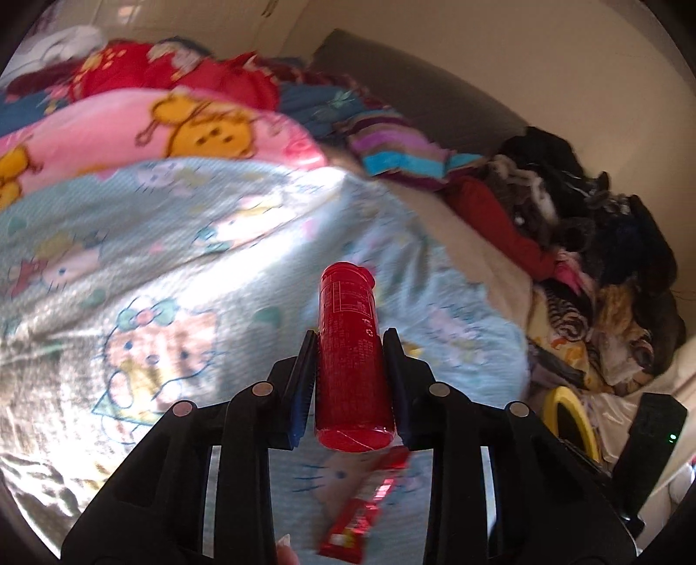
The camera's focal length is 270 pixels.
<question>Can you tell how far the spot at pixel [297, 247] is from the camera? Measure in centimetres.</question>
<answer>Approximately 30.5 cm.</answer>
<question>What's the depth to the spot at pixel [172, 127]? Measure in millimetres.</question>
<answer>Approximately 276 mm.</answer>
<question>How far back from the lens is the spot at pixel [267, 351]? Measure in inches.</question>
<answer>Approximately 7.9 in.</answer>
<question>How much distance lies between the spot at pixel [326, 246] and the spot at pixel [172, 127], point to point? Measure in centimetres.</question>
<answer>Approximately 28.7 cm.</answer>
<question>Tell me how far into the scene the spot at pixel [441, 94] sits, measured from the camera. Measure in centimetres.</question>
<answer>Approximately 127.2 cm.</answer>
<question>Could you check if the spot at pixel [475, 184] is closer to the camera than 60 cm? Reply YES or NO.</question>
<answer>NO.</answer>
